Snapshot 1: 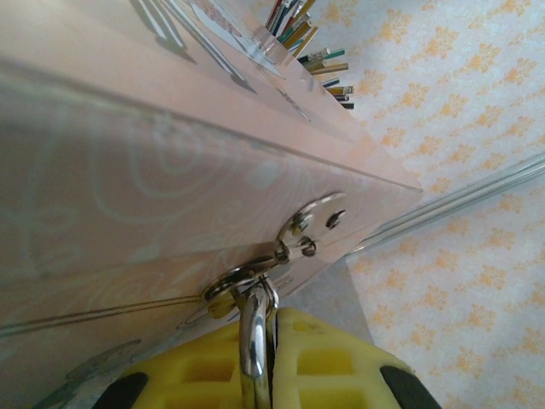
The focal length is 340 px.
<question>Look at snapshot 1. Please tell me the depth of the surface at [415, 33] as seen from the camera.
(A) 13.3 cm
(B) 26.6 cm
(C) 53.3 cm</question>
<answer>(C)</answer>
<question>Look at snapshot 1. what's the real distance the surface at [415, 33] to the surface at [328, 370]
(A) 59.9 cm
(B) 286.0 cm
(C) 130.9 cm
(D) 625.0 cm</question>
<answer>(A)</answer>
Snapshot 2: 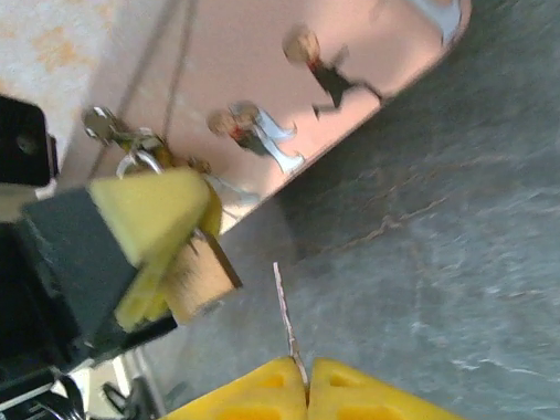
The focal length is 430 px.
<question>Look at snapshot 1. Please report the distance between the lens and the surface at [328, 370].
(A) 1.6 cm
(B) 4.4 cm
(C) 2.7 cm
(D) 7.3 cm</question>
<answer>(D)</answer>
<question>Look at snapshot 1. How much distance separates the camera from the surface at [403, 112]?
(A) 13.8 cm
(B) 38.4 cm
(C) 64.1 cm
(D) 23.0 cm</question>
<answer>(C)</answer>
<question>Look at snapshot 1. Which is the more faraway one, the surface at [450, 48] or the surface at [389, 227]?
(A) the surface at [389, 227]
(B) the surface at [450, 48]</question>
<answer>(A)</answer>
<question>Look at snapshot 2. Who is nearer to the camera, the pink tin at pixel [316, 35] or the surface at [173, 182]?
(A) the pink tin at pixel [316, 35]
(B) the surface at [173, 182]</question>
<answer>(A)</answer>
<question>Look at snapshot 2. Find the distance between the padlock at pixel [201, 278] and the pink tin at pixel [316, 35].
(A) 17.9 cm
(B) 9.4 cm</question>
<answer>(B)</answer>
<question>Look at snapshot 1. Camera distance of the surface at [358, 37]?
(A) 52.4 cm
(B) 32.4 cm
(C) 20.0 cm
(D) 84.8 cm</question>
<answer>(A)</answer>
